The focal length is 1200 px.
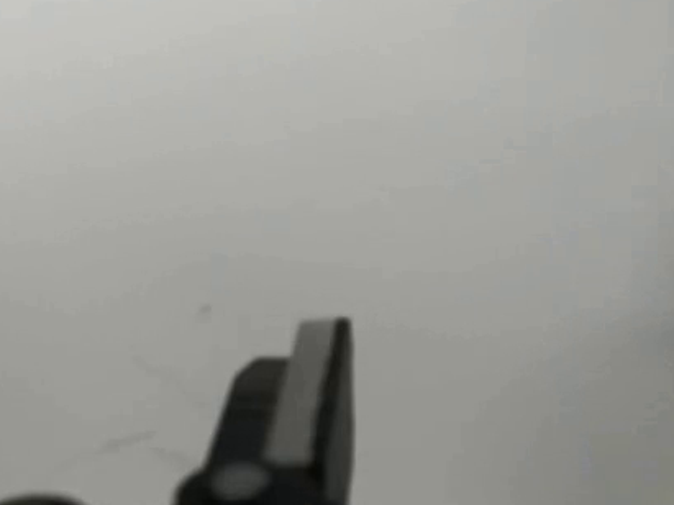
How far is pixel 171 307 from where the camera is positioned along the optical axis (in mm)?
317

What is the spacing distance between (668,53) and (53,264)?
0.557ft

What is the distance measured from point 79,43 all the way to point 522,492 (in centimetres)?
16.2

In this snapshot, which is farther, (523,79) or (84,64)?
(84,64)

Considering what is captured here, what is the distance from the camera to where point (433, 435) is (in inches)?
11.57

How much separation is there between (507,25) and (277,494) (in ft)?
0.619

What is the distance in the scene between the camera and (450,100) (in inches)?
11.29

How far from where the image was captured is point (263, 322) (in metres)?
0.308

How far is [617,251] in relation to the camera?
0.275m

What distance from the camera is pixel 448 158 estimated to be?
0.945 ft

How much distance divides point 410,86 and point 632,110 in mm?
54

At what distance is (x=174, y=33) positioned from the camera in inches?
12.23

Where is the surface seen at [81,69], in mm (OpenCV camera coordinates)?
(-66, -48, 321)

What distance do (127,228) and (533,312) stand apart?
0.110 m

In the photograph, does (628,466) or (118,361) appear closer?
(628,466)

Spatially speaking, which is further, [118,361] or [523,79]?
[118,361]

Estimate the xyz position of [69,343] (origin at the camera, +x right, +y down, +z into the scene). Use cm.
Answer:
(-7.0, 2.4, 32.9)

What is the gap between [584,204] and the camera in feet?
0.910

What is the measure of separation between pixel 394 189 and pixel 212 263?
0.053 m

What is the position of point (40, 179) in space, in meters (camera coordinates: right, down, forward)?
(-0.078, -0.020, 0.329)

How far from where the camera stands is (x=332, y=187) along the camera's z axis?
0.982 ft
